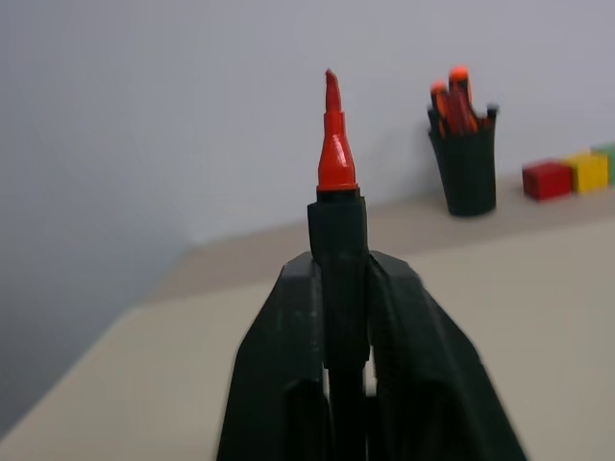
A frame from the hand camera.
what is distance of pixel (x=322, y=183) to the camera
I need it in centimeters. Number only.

9.6

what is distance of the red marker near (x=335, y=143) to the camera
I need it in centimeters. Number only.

9.6

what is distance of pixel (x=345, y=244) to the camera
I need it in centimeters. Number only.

9.2

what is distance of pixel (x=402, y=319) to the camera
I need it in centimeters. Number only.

6.8

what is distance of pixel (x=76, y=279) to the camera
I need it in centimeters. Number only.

79.7

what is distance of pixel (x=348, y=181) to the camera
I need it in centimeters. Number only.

9.5

